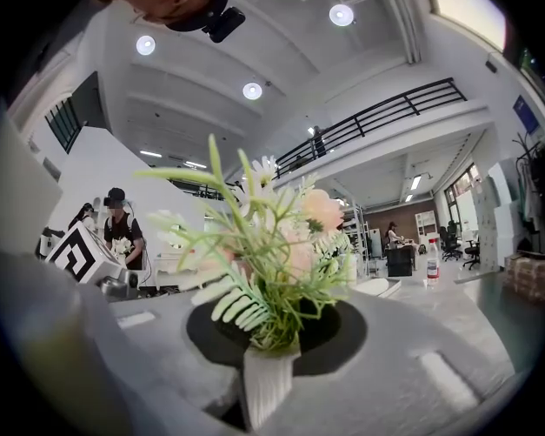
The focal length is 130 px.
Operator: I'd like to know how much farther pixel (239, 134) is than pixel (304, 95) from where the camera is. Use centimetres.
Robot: 239
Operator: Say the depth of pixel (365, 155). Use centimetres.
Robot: 208
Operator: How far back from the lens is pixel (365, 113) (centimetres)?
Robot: 215
